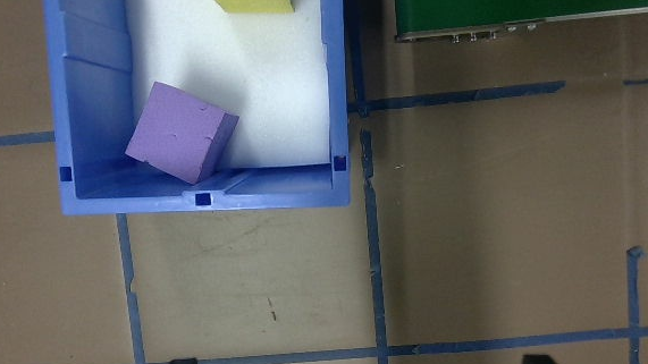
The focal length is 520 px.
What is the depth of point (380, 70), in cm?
48.1
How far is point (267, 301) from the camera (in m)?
0.514
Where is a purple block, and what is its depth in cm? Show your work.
Position in the image: (182, 135)
Endpoints: (141, 117), (221, 152)
Size in pixels = √((221 − 141)² + (152 − 117)²) = 87 px
Physical size ≈ 6.8 cm
Distance from the camera = focal length × physical size ÷ size in pixels = 520 × 6.8 ÷ 87 = 40.6 cm
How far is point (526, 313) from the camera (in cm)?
50.1
